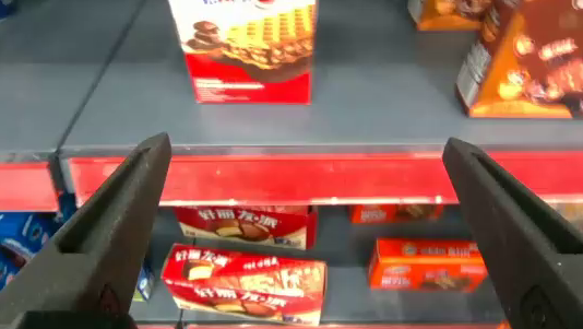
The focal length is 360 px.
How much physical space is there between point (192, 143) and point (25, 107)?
16.8 cm

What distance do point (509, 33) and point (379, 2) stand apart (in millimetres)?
238

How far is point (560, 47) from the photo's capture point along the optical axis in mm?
259

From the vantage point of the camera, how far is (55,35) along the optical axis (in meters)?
0.400

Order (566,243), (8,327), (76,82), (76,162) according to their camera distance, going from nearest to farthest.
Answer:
(8,327) → (566,243) → (76,162) → (76,82)

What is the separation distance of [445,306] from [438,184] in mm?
424

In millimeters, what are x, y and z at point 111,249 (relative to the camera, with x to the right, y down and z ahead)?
(-40, 19, 79)

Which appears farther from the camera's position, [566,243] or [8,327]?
[566,243]

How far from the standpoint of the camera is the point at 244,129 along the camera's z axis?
0.308m

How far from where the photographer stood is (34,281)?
0.068 m

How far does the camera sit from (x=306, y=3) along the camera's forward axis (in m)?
0.271

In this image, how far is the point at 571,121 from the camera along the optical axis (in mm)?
306

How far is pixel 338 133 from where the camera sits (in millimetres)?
307

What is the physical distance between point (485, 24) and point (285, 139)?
17.9 cm

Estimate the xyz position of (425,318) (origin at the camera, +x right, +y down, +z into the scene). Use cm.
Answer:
(23.0, 26.5, 62.2)

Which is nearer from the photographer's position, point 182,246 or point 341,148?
point 341,148

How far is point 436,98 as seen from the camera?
1.103 ft

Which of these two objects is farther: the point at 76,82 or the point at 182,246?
the point at 182,246

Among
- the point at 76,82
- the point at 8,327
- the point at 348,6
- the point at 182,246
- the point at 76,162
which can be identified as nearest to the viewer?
the point at 8,327

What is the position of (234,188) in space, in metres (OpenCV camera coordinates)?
(-0.049, 0.020, 0.305)

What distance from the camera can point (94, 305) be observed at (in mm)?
71

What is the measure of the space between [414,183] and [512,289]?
0.750ft

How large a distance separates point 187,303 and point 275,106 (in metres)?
0.416
